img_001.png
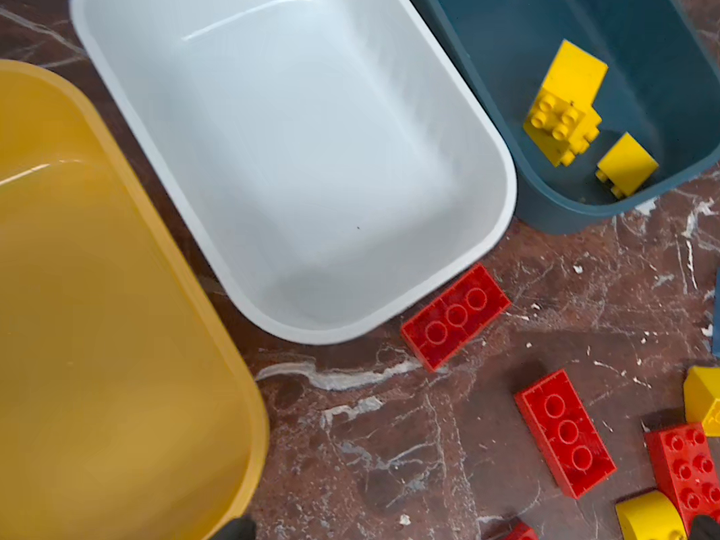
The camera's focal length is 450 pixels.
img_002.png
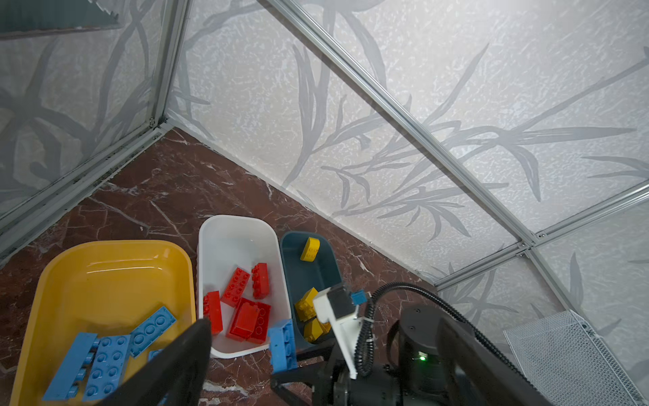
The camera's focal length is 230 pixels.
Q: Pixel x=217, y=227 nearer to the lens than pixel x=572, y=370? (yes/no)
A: Yes.
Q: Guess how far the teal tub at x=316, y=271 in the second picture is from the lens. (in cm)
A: 62
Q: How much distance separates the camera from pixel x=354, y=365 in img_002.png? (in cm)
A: 25
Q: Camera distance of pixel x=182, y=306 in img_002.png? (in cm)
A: 37
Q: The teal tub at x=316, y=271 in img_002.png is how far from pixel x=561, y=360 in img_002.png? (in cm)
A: 70
